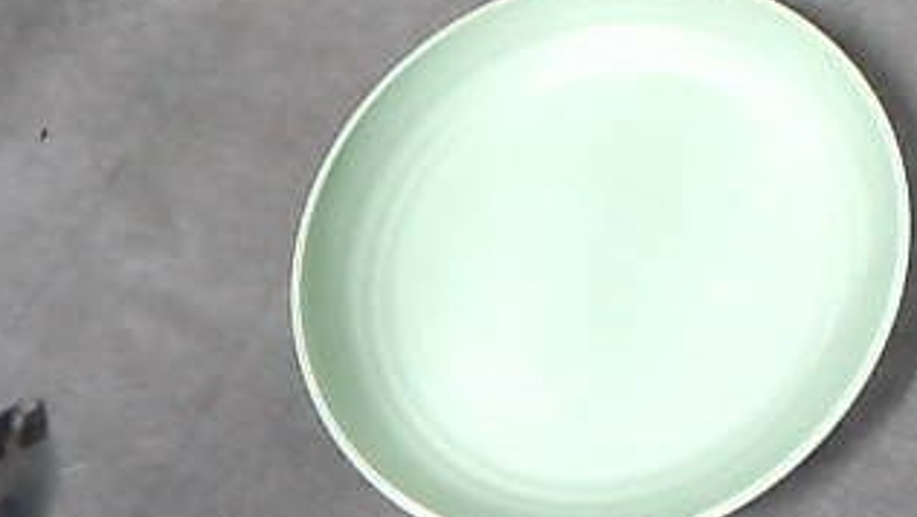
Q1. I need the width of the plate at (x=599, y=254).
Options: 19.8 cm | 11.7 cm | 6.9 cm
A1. 19.8 cm

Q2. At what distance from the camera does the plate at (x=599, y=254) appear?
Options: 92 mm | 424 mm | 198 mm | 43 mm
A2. 424 mm

